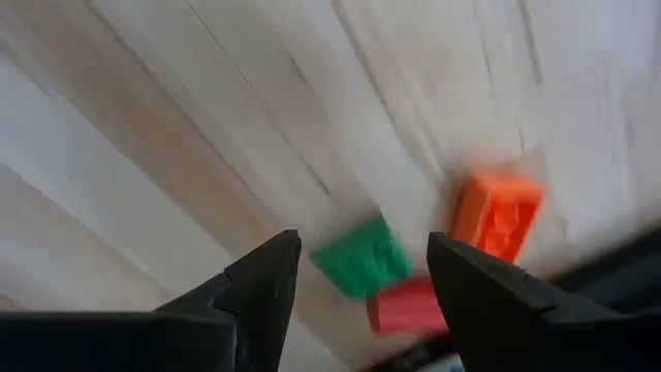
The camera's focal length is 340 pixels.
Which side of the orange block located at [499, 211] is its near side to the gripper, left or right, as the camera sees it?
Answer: Left.
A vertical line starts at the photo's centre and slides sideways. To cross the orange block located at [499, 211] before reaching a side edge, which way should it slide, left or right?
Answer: Right.
